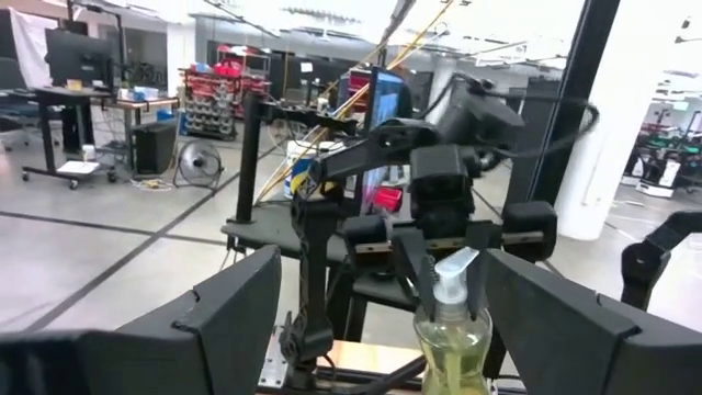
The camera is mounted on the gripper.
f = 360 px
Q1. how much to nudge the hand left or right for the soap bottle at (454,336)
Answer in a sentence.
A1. It's 6.9 cm to the right.

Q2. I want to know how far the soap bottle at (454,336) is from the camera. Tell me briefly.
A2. Looks like 28.0 cm.

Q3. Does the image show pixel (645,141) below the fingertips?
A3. No.

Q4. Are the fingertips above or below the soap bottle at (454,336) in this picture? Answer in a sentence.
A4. In the picture, the fingertips are above the soap bottle at (454,336).

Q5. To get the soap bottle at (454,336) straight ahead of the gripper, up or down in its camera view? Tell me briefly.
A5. Down.

